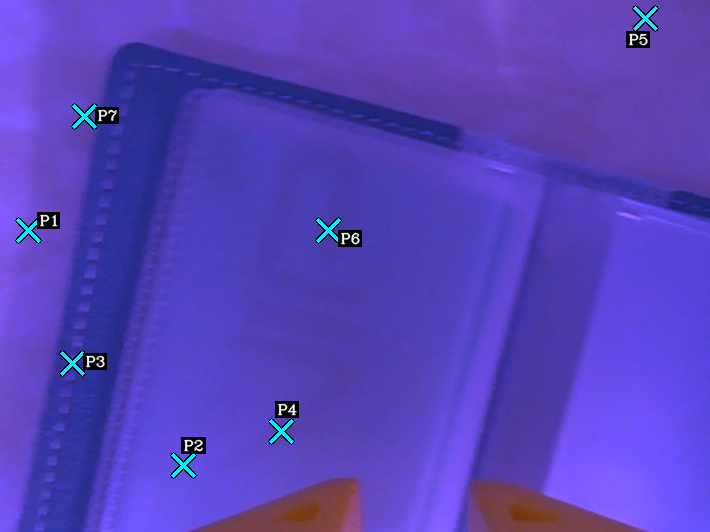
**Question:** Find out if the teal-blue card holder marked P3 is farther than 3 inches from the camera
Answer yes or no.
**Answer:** yes

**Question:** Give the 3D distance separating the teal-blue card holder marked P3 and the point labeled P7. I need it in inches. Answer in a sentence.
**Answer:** The estimated distance from the point labeled P7 to the teal-blue card holder marked P3 is 1.6 inches.

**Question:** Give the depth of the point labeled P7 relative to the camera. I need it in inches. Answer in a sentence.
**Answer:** From the look of it, the point labeled P7 is 4.4 inches from the camera.

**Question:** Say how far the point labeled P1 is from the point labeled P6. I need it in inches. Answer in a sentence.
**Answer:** From the point labeled P1 to the point labeled P6 it is 2.0 inches.

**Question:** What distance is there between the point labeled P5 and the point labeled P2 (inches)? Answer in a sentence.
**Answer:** The vector from the point labeled P5 to the point labeled P2 has a length of 4.7 inches.

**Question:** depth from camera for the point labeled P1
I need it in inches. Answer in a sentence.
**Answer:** The estimated depth of the point labeled P1 from the camera is 4.5 inches.

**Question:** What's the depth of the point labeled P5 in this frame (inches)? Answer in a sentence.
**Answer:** From where the picture was taken, the point labeled P5 is about 4.7 inches away.

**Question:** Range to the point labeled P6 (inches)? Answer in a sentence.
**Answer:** Looking through the camera, the point labeled P6 is about 4.6 inches away.

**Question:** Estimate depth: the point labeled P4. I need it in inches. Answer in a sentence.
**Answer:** From the lens, the point labeled P4 is about 4.6 inches away.

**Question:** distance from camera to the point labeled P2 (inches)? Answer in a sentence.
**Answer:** The depth of the point labeled P2 is 4.6 inches.

